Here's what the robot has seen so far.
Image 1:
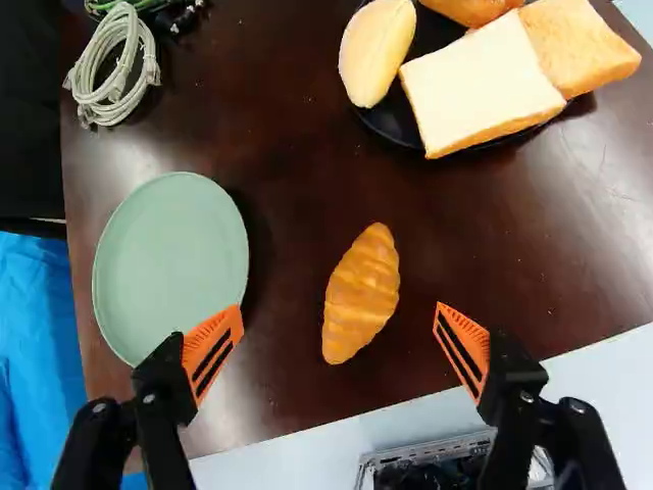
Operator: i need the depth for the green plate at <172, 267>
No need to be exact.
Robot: 0.32 m
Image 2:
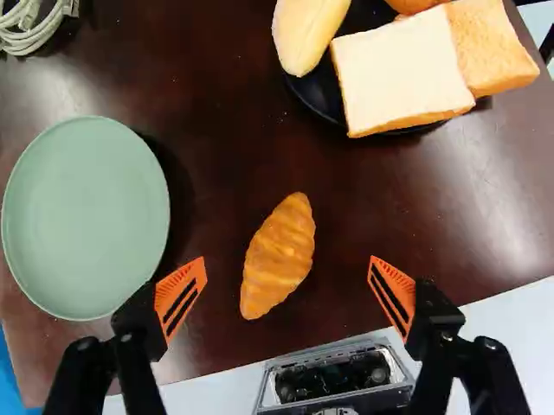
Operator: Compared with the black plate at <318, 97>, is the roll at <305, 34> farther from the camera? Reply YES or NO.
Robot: NO
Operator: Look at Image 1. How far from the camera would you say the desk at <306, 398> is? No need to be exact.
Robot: 0.26 m
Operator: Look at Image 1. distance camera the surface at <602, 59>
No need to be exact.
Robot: 0.19 m
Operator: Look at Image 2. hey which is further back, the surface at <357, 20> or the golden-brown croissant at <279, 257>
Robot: the surface at <357, 20>
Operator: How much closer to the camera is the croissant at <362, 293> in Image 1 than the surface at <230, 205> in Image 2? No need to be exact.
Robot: 0.04 m
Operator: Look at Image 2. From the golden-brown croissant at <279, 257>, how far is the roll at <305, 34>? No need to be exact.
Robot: 0.22 m
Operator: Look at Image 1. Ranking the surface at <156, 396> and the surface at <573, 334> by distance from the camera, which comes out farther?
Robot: the surface at <573, 334>
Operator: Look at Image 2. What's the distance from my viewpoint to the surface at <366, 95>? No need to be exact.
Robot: 0.20 m
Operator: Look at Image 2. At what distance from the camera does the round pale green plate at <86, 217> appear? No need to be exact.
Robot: 0.26 m
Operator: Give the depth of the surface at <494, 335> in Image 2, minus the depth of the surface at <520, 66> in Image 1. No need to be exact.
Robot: 0.66 m
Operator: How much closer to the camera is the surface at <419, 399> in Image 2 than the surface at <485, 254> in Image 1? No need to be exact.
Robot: 0.16 m
